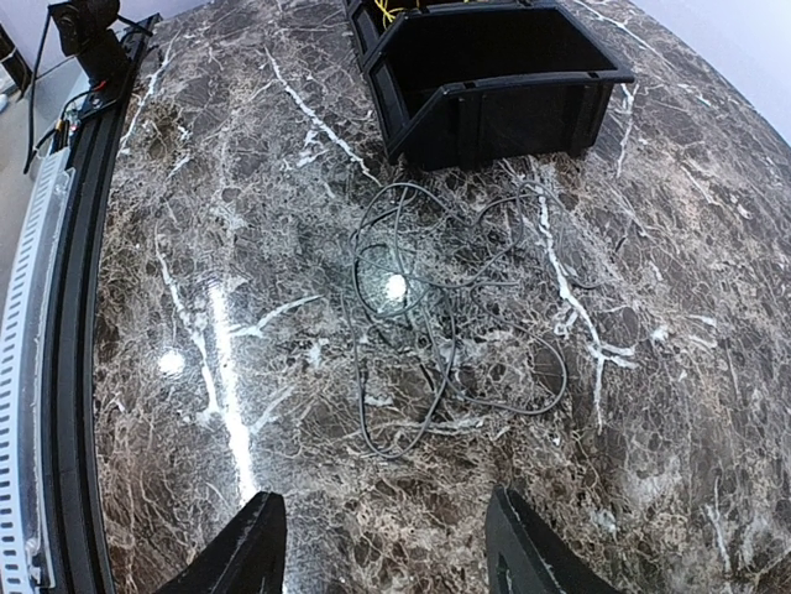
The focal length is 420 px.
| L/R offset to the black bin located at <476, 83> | right by 55 millimetres |
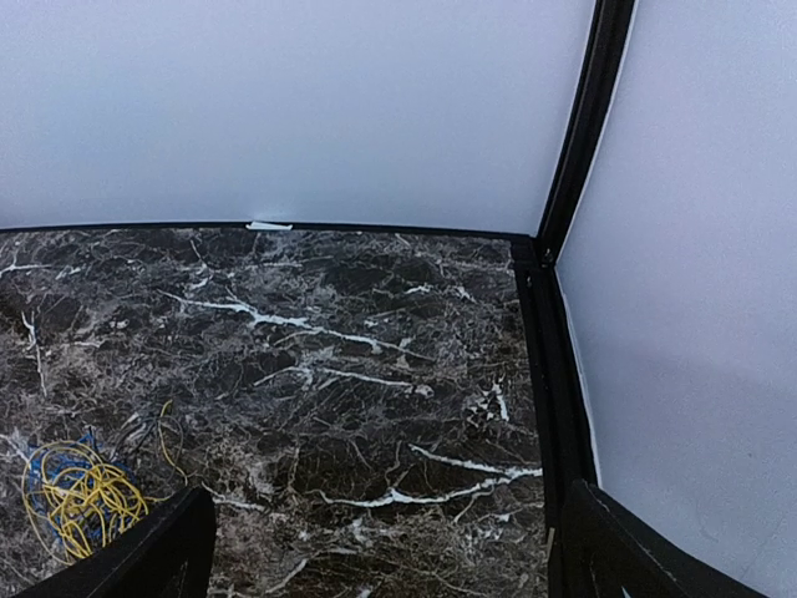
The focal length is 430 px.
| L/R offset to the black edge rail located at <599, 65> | right by 215 millimetres |
